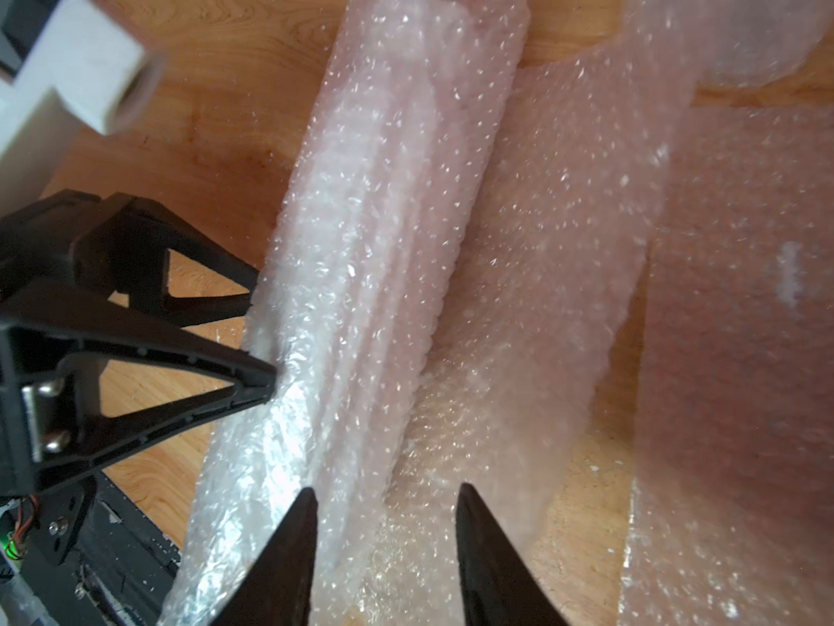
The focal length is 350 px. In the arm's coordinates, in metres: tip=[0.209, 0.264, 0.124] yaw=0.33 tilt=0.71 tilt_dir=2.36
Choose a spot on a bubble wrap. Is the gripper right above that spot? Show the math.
Bubble wrap: at (765, 536)
Where the gripper would land: (459, 435)
Error right in the image: about 0.128 m
Error up in the image: about -0.029 m
Image right, in the arm's axes = (cos(yaw), sin(yaw)) = (cos(0.33), sin(0.33)) = (0.946, 0.324)
Image up, in the arm's axes = (-sin(yaw), cos(yaw)) = (-0.324, 0.946)
Move = error right * image right + error up * image up = 0.128 * (0.946, 0.324) + (-0.029) * (-0.324, 0.946) = (0.130, 0.014) m
Goal = tip + move = (0.209, 0.264) + (0.130, 0.014) = (0.339, 0.278) m
Length of the move = sqrt(0.130^2 + 0.014^2) = 0.131 m
Lined up (within 0.02 m)? 0.131 >= 0.02, so no
